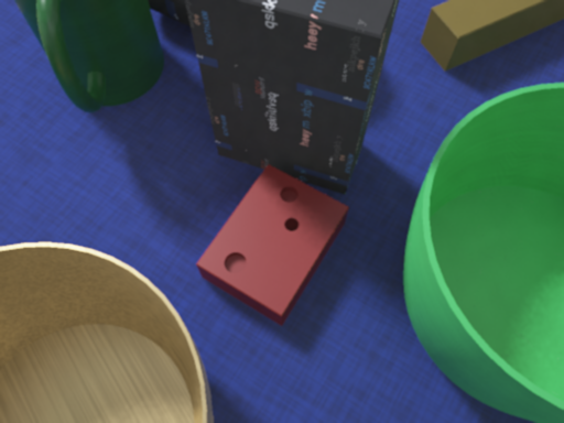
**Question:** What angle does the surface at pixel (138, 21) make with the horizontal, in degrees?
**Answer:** 90

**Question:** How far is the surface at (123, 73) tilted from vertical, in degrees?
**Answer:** 0

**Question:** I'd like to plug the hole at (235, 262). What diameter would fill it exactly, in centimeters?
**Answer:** 1

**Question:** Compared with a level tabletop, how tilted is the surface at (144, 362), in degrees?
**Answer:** 0

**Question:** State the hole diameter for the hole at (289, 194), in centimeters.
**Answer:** 1

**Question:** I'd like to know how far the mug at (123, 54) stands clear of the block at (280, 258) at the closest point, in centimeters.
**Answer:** 9

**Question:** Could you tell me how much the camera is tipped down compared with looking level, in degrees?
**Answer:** 65

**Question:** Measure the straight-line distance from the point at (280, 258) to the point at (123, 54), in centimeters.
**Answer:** 15

